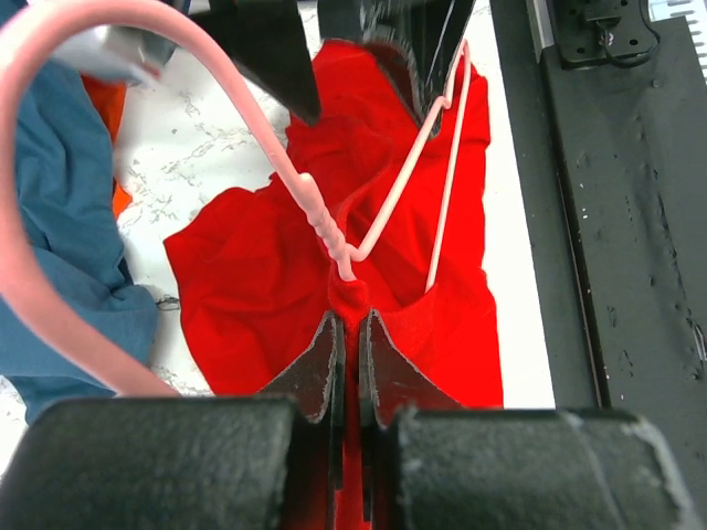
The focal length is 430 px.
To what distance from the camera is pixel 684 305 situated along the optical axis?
0.30 meters

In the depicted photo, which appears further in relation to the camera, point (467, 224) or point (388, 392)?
point (467, 224)

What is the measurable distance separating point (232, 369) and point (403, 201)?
18.0 cm

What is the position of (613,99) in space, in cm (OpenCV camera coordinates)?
(20.4, -13.4, 34.4)

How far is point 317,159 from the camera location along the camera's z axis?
0.32 meters

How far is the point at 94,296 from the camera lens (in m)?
0.32

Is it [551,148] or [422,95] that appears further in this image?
[551,148]

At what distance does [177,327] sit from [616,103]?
1.323ft

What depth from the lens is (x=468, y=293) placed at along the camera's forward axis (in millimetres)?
307

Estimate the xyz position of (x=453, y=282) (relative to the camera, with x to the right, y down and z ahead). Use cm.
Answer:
(6.7, 1.1, 31.0)

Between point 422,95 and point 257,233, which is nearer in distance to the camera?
point 422,95

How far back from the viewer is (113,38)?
0.12 meters

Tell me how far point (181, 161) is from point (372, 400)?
392mm

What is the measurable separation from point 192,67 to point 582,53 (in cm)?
36.4

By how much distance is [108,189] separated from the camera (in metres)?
0.39

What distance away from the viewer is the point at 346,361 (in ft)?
0.33

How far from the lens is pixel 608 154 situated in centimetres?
33.4

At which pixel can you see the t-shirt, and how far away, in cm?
(253, 254), 31.2 cm
